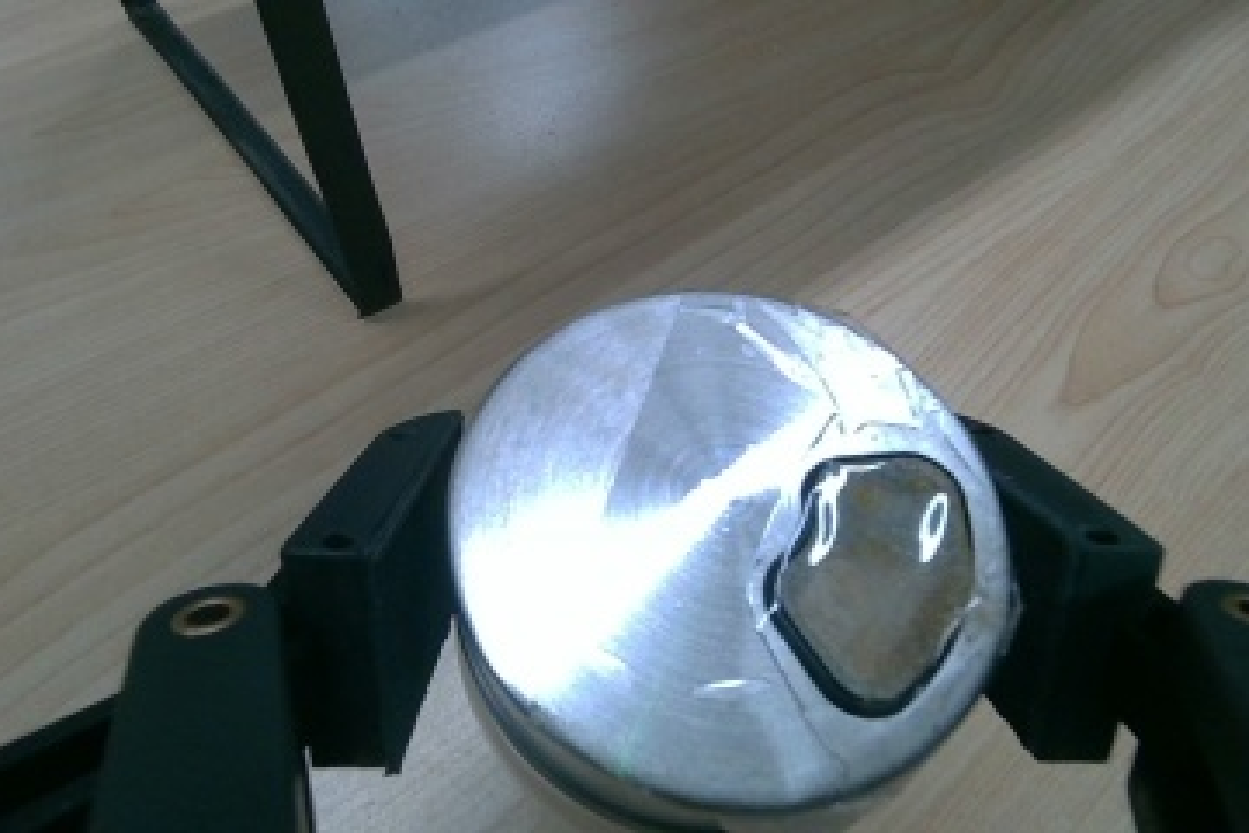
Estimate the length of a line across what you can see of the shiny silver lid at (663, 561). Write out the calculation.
Physical size ~ 5.6 cm
Edges: (457, 569), (1004, 549)
Size in pixels = sqrt((1004 - 457)**2 + (569 - 549)**2) = 547 px
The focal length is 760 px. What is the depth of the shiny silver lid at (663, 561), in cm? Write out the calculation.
Depth = focal length * physical size / size in pixels = 760 * 5.6 / 547 = 7.8 cm
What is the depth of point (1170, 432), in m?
0.31
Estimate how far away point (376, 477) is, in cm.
8.6
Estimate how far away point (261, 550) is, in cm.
27.2
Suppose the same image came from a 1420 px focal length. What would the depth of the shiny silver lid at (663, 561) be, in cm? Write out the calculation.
Depth = focal length * physical size / size in pixels = 1420 * 5.6 / 547 = 14.5 cm
